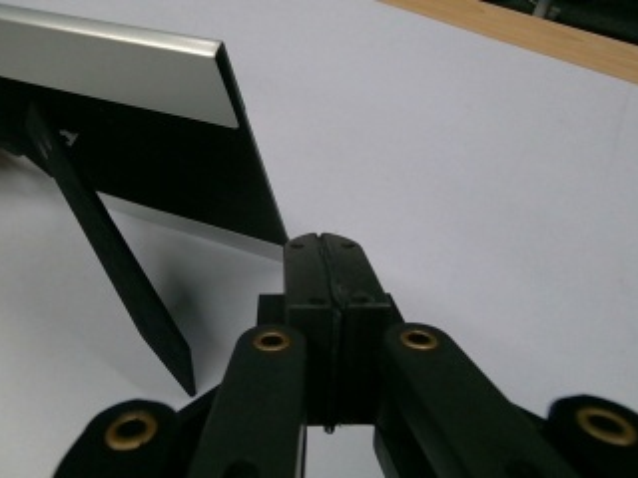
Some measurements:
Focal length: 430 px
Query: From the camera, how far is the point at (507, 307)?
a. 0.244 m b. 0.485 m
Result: a
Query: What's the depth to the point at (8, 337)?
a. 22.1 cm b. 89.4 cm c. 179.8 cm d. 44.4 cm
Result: a
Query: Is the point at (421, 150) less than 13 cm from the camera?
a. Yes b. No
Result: b
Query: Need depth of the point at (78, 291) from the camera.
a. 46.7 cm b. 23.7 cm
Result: b
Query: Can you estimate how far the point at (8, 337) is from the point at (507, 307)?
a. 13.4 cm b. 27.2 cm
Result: b
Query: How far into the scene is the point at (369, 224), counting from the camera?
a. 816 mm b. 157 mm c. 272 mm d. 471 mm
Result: c
